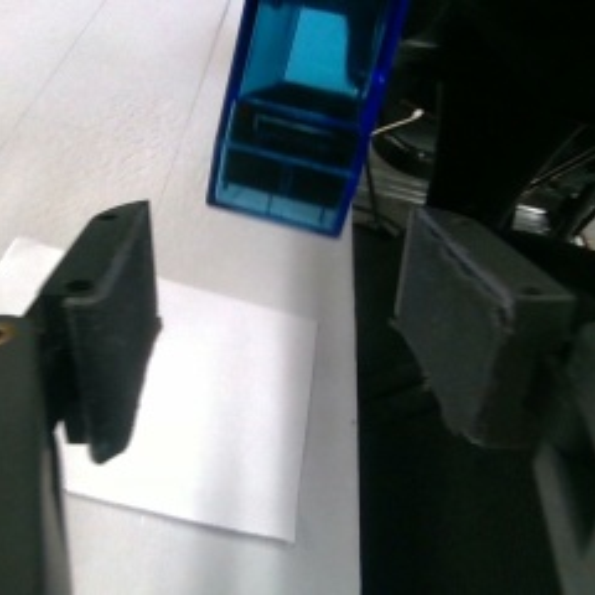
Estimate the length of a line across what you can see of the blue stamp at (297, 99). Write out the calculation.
Real span ≈ 3.1 cm
Edges: (232, 82), (375, 120)
Span in the image = √((375 − 232)² + (120 − 82)²) = 148 px
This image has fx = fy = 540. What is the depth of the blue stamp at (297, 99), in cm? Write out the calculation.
Depth = focal length × real span ÷ span in the image = 540 × 3.1 ÷ 148 = 11.3 cm
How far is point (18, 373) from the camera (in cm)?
7.1
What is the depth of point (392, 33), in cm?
10.2
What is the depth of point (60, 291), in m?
0.082
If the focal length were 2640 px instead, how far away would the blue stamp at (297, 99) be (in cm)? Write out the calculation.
Depth = focal length × real span ÷ span in the image = 2640 × 3.1 ÷ 148 = 55.3 cm
